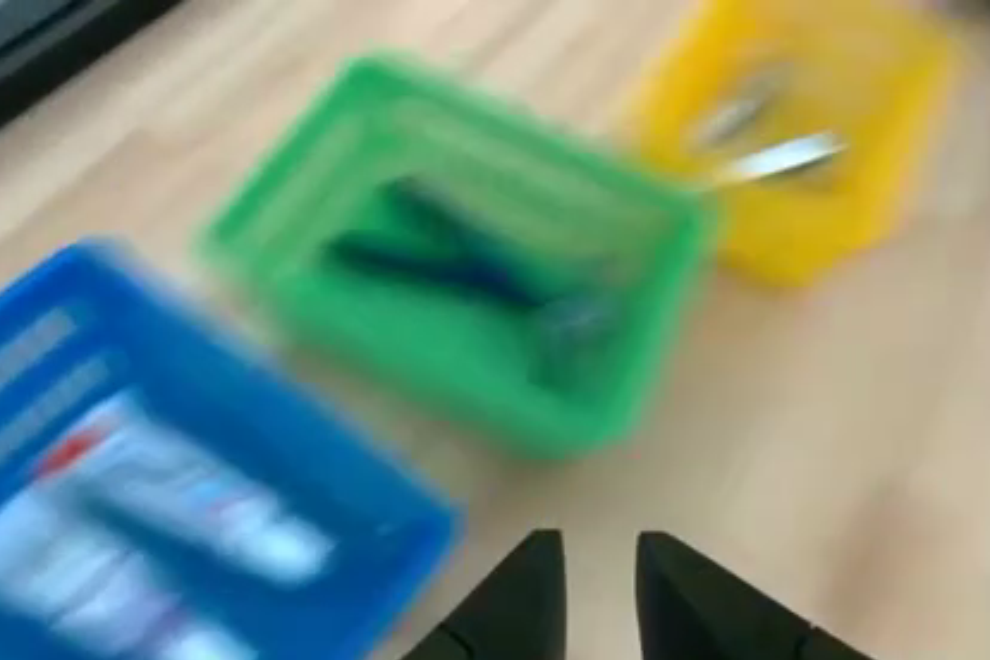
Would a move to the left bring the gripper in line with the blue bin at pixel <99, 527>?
Yes.
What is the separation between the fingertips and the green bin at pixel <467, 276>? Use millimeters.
About 224 mm.
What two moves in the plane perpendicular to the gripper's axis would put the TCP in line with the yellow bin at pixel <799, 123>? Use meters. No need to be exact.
Right by 0.13 m; up by 0.07 m.
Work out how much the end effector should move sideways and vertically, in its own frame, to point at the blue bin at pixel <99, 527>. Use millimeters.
Left by 150 mm; down by 56 mm.
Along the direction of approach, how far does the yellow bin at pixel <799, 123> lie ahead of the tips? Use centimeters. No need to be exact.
About 34 cm.
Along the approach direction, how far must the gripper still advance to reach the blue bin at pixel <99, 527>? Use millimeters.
About 126 mm.
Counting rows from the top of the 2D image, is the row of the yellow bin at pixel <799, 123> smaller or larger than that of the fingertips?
Smaller.
